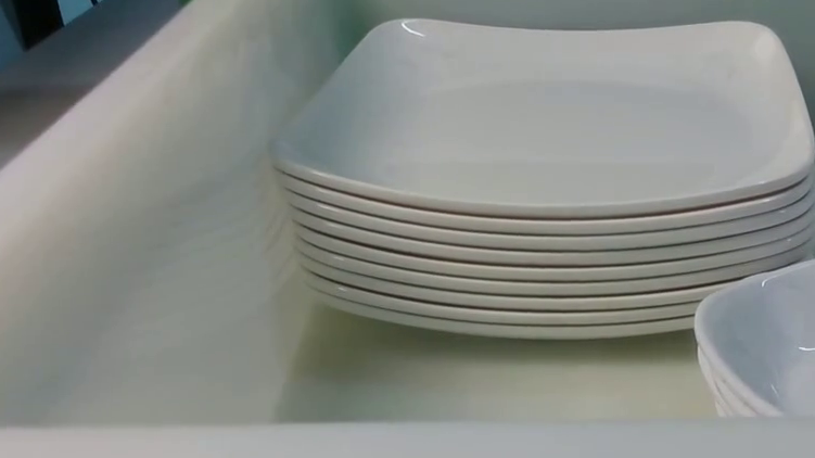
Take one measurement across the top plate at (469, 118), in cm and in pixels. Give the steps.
Actual size ~ 23.2 cm
Edges: (298, 117), (809, 121)
Size in pixels = sqrt((809 - 298)**2 + (121 - 117)**2) = 511 px
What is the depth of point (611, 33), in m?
0.56
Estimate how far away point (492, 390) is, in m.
0.40
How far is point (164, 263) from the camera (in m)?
0.31
